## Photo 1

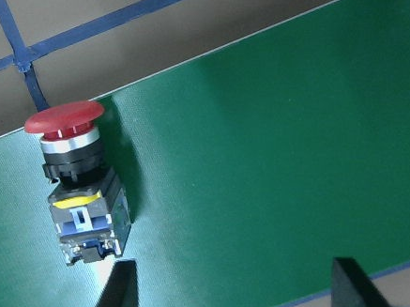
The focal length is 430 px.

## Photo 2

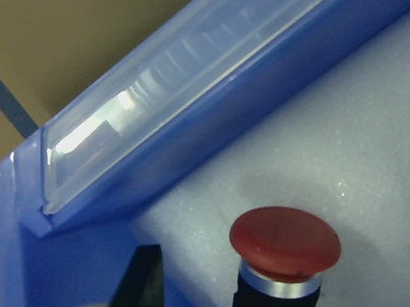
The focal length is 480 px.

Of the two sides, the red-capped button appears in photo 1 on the left.
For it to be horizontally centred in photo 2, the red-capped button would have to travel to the left.
